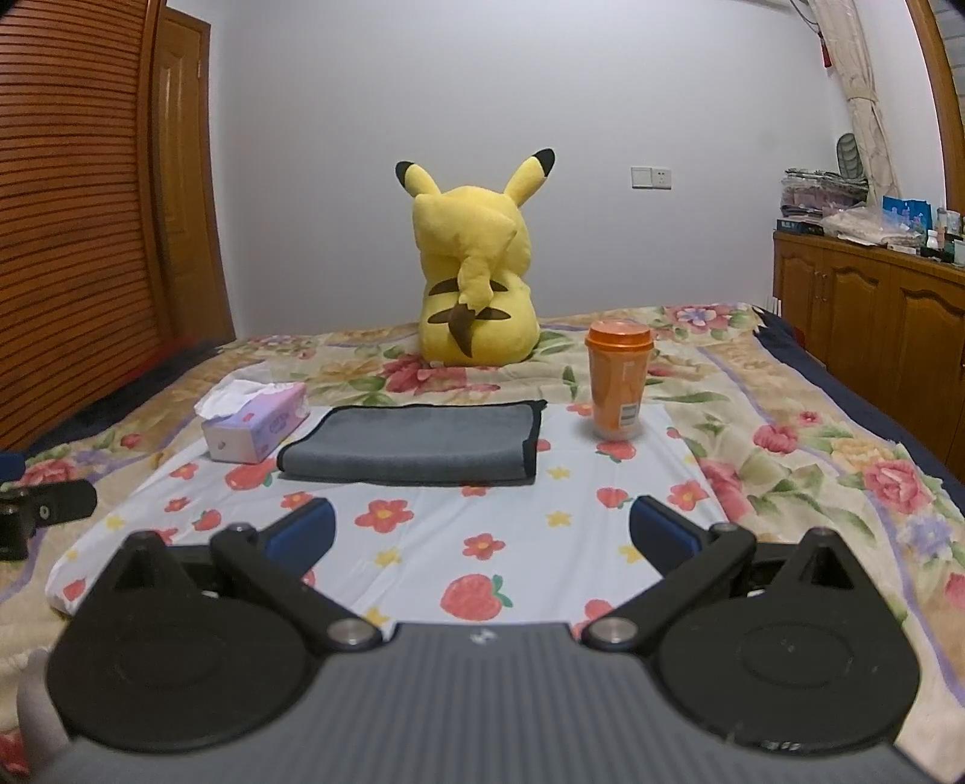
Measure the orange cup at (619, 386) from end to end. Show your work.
True size ≈ 14.3 cm
Opposite edges: (619, 321), (619, 441)
Size in pixels = 441 - 321 = 120 px
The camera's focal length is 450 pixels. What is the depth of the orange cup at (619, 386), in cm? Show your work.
Distance from the camera = focal length × true size / size in pixels = 450 × 14.3 / 120 = 53.6 cm
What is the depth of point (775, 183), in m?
1.478
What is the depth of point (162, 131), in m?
0.779
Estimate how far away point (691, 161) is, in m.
1.515
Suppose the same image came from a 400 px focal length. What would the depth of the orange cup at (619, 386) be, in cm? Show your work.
Distance from the camera = focal length × true size / size in pixels = 400 × 14.3 / 120 = 47.7 cm
